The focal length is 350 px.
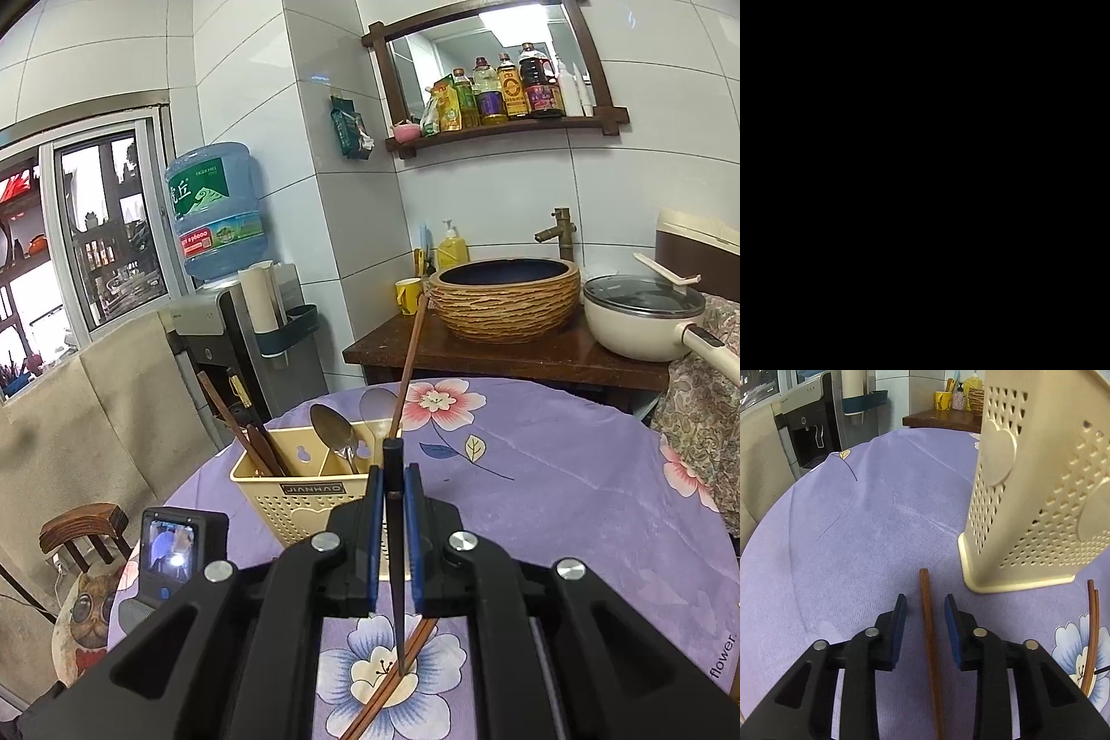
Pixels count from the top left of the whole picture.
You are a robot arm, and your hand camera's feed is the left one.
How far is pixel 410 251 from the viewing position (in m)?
1.177

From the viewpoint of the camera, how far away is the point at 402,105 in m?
0.913

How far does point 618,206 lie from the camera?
0.724m

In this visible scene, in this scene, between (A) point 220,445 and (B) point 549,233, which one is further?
(A) point 220,445

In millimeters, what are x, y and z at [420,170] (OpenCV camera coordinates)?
(156, -668, 1023)

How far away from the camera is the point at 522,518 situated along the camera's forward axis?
32.4cm

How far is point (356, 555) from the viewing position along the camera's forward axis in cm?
7.4

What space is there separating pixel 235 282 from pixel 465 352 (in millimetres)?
590

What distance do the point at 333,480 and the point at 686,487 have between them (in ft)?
1.291

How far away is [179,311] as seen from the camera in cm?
92.0

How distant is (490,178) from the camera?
91.0cm

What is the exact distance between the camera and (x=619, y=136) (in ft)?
2.031

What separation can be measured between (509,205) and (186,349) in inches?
43.34

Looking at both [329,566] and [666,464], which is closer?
[329,566]

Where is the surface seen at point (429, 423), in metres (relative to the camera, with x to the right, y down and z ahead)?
(0.091, 0.083, 0.526)

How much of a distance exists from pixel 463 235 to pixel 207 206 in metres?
0.779

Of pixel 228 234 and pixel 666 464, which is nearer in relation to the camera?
pixel 666 464

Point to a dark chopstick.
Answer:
(394,513)
